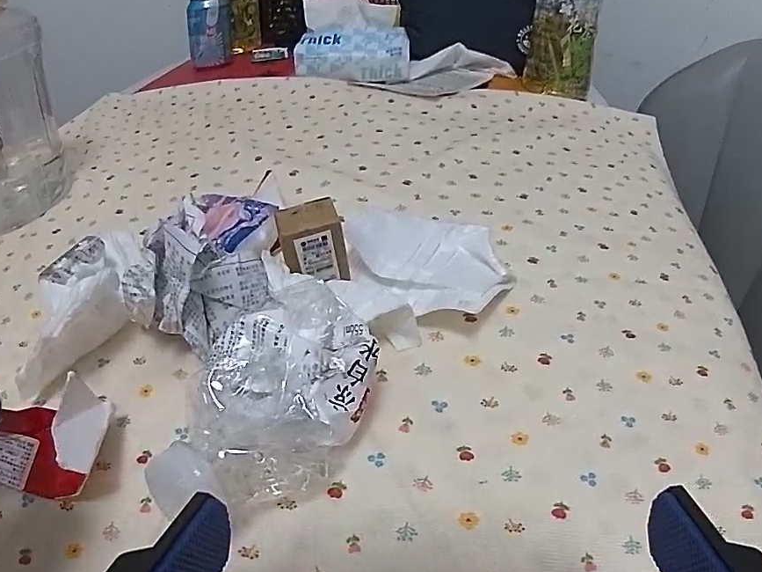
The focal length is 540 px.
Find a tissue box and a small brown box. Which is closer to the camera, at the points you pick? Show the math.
Tissue box: pixel (347, 55), depth: about 56.0 cm
Small brown box: pixel (308, 230), depth: about 25.8 cm
Compare the depths: 25.8 < 56.0
Closer to the camera: small brown box
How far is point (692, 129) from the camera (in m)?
0.61
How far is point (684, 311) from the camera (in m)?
0.31
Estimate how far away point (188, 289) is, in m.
0.21
